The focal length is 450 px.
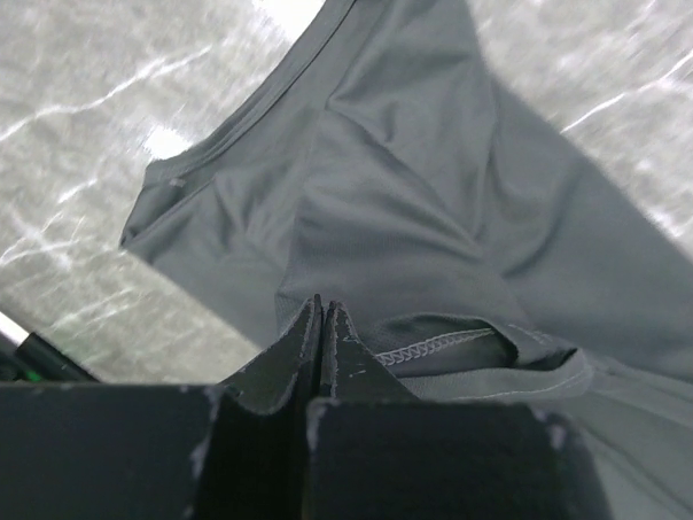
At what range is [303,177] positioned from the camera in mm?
249

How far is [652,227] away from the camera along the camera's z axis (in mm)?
261

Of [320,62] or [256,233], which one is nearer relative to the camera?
[320,62]

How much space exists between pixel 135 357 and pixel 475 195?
22.9 centimetres

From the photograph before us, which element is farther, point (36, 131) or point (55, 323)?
point (55, 323)

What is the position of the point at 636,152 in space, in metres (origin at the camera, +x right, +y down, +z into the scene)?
(0.165, -0.061, 0.253)

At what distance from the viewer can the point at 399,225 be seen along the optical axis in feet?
0.804

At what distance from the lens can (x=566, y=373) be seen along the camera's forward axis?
0.844ft

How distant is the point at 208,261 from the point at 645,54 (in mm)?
269

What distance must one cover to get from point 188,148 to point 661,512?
1.185 feet

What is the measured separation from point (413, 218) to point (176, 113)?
5.65 inches

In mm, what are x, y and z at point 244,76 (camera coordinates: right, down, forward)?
(-55, -100, 242)

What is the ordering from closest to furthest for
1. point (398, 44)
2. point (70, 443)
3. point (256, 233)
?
point (70, 443)
point (398, 44)
point (256, 233)

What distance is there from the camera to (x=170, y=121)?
247mm

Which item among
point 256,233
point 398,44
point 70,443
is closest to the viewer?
point 70,443

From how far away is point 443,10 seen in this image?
233mm

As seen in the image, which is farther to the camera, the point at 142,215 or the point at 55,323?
the point at 55,323

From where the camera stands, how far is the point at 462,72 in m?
0.240

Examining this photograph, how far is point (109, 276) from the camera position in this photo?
0.269 m

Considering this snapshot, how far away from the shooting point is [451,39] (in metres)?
0.235

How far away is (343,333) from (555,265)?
0.647 ft

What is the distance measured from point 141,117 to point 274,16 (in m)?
0.091

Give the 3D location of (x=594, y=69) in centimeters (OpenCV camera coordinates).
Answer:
(13.6, -10.4, 24.2)
